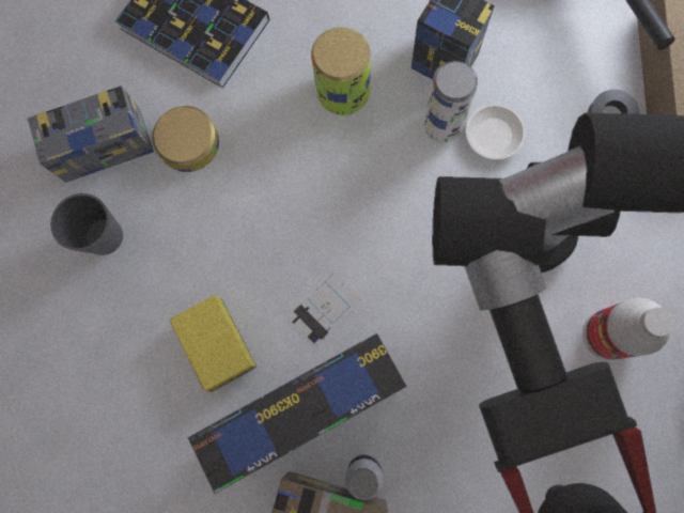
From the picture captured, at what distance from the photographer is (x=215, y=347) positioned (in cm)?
83.6

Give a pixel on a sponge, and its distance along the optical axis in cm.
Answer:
(213, 343), 83.8 cm

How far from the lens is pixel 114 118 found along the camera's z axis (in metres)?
0.858

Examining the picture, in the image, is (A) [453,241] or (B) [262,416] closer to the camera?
(A) [453,241]

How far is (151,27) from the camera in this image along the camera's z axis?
0.943 meters

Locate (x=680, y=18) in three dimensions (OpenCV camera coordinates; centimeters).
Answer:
(42.7, -30.0, 85.0)

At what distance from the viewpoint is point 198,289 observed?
0.888 metres

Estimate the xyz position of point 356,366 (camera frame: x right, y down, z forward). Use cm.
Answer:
(1.5, 11.4, 69.9)

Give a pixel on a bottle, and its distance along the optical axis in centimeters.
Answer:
[627,329], 73.5 centimeters

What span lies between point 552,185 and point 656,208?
3.31 inches

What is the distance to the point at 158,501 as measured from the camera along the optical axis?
0.835 metres

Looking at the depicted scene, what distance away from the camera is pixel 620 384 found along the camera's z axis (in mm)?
843

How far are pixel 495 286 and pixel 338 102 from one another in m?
0.417

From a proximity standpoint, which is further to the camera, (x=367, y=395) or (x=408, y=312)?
(x=408, y=312)

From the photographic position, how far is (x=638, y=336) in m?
0.727

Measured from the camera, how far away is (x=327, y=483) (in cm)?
82.1

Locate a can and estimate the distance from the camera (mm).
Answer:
[342, 70], 824 mm

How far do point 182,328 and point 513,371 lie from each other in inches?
17.16

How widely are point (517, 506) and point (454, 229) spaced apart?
0.243 metres

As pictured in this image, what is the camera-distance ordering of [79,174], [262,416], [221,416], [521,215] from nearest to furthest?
1. [521,215]
2. [262,416]
3. [221,416]
4. [79,174]
